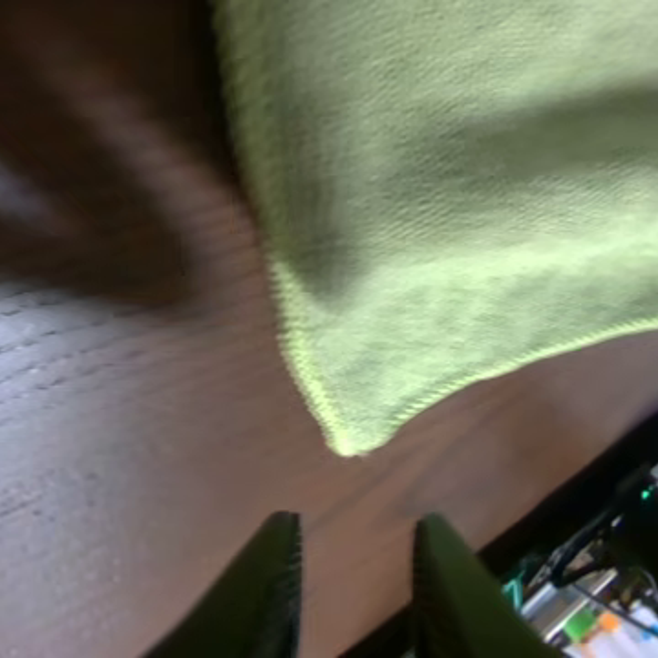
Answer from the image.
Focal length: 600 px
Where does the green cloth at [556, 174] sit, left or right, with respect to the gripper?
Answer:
Easy: right.
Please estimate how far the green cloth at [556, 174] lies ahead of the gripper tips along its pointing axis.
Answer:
Roughly 47 mm.
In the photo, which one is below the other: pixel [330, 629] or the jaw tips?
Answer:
Pixel [330, 629] appears below the jaw tips in the photo.
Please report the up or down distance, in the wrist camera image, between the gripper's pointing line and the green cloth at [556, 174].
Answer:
You need 48 mm up.
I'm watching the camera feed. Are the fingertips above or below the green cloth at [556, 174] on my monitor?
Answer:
The fingertips appear below the green cloth at [556, 174] in the photo.
